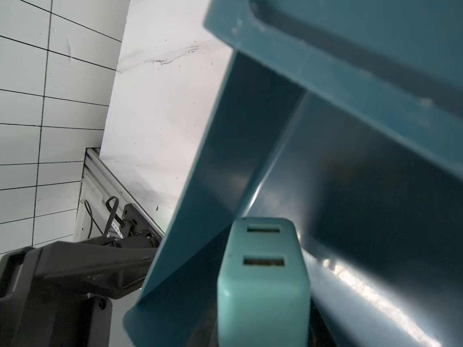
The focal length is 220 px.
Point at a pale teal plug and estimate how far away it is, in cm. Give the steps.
Position in the image: (262, 278)
Edges: (217, 296), (310, 296)
Apparent size = 310 - 217 = 93 px
Real size ≈ 2.7 cm
Depth = focal length * real size / apparent size = 220 * 2.7 / 93 = 6.4 cm
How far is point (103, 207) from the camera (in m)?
0.54
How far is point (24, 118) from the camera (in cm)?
44.5
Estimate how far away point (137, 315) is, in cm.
11.3
